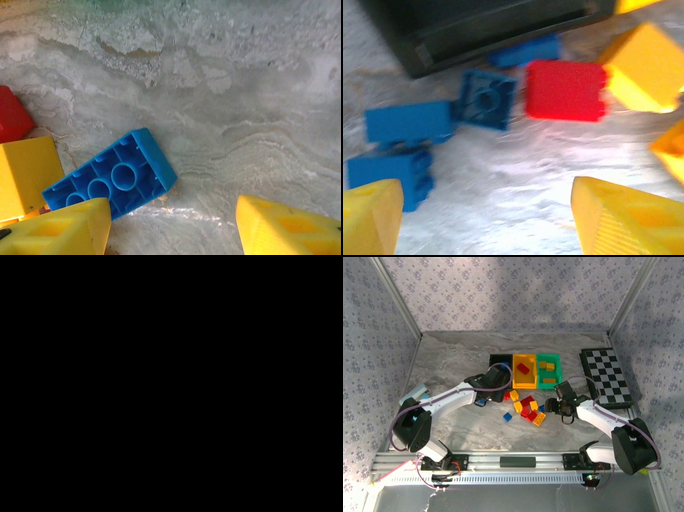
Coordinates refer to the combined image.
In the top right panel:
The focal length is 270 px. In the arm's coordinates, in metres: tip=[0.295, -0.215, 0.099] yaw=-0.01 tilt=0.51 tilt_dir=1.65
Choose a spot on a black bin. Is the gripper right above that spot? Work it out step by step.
Black bin: pixel (499, 32)
Spot straight below the gripper: (491, 154)
Offset right in the picture ≈ 0.005 m
Offset up in the picture ≈ 0.070 m
Picture right, in the arm's axes = (cos(yaw), sin(yaw)) = (cos(-0.01), sin(-0.01)) = (1.000, -0.010)
Picture up, in the arm's axes = (-sin(yaw), cos(yaw)) = (0.010, 1.000)
Move = offset right * picture right + offset up * picture up = 0.005 * (1.000, -0.010) + 0.070 * (0.010, 1.000) = (0.006, 0.070) m
New position = tip + move = (0.295, -0.215) + (0.006, 0.070) = (0.301, -0.145) m
Distance to move = sqrt(0.006^2 + 0.070^2) = 0.070 m
Lined up (within 0.02 m)? 0.070 >= 0.02, so no
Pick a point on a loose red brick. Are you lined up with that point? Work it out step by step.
Loose red brick: pixel (564, 91)
Spot straight below the gripper: (491, 154)
Offset right in the picture ≈ 0.041 m
Offset up in the picture ≈ 0.039 m
Picture right, in the arm's axes = (cos(yaw), sin(yaw)) = (cos(-0.01), sin(-0.01)) = (1.000, -0.010)
Picture up, in the arm's axes = (-sin(yaw), cos(yaw)) = (0.010, 1.000)
Move = offset right * picture right + offset up * picture up = 0.041 * (1.000, -0.010) + 0.039 * (0.010, 1.000) = (0.041, 0.039) m
New position = tip + move = (0.295, -0.215) + (0.041, 0.039) = (0.336, -0.176) m
Distance to move = sqrt(0.041^2 + 0.039^2) = 0.057 m
Lined up (within 0.02 m)? 0.057 >= 0.02, so no
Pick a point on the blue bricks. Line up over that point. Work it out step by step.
Blue bricks: pixel (407, 122)
Spot straight below the gripper: (491, 154)
Offset right in the picture ≈ -0.045 m
Offset up in the picture ≈ 0.023 m
Picture right, in the arm's axes = (cos(yaw), sin(yaw)) = (cos(-0.01), sin(-0.01)) = (1.000, -0.010)
Picture up, in the arm's axes = (-sin(yaw), cos(yaw)) = (0.010, 1.000)
Move = offset right * picture right + offset up * picture up = -0.045 * (1.000, -0.010) + 0.023 * (0.010, 1.000) = (-0.045, 0.023) m
New position = tip + move = (0.295, -0.215) + (-0.045, 0.023) = (0.250, -0.192) m
Distance to move = sqrt((-0.045)^2 + 0.023^2) = 0.051 m
Lined up before moving (within 0.02 m)? 0.051 >= 0.02, so no
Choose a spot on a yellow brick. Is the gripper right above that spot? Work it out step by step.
Yellow brick: pixel (648, 75)
Spot straight below the gripper: (491, 154)
Offset right in the picture ≈ 0.084 m
Offset up in the picture ≈ 0.047 m
Picture right, in the arm's axes = (cos(yaw), sin(yaw)) = (cos(-0.01), sin(-0.01)) = (1.000, -0.010)
Picture up, in the arm's axes = (-sin(yaw), cos(yaw)) = (0.010, 1.000)
Move = offset right * picture right + offset up * picture up = 0.084 * (1.000, -0.010) + 0.047 * (0.010, 1.000) = (0.084, 0.046) m
New position = tip + move = (0.295, -0.215) + (0.084, 0.046) = (0.379, -0.169) m
Distance to move = sqrt(0.084^2 + 0.046^2) = 0.096 m
Lined up (within 0.02 m)? 0.096 >= 0.02, so no
